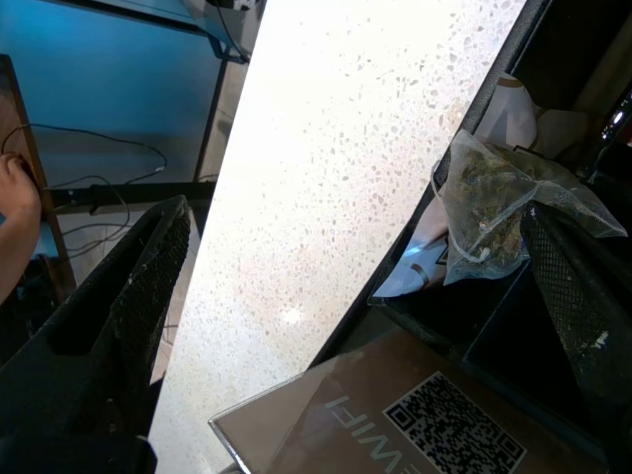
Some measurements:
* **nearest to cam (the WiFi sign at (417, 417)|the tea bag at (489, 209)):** The tea bag
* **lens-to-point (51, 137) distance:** 150.7 centimeters
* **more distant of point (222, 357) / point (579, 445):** Point (222, 357)
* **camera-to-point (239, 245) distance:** 40.1 centimeters
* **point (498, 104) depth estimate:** 14.9 centimeters
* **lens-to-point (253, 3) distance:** 132.2 centimeters
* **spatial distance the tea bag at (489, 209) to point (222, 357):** 34.5 centimeters
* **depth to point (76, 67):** 144.4 centimeters
